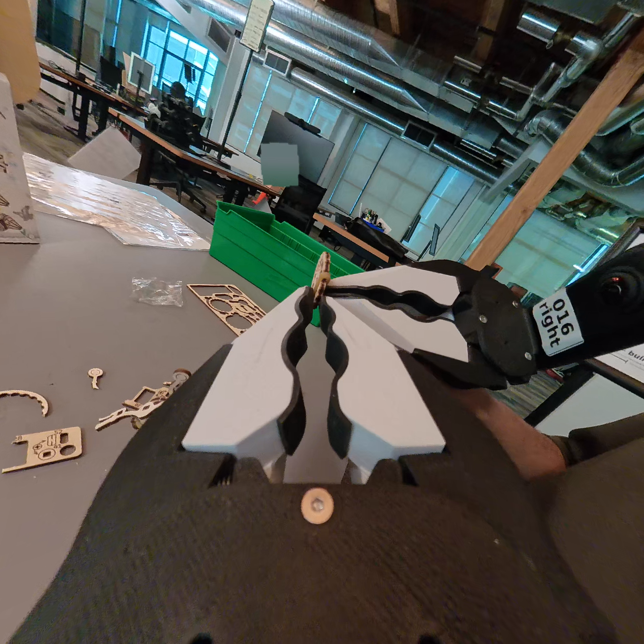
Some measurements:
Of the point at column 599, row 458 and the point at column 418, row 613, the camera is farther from the point at column 599, row 458.
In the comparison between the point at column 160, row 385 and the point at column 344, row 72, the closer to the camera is the point at column 160, row 385.
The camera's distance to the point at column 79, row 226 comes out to 39 centimeters.
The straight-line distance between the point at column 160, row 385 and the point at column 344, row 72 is 617 centimeters.
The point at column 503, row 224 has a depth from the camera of 235 centimeters.
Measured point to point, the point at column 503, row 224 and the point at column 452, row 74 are 280 centimeters apart.
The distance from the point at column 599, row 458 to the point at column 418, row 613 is 31 centimeters.
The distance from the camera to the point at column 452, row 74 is 363 centimeters.
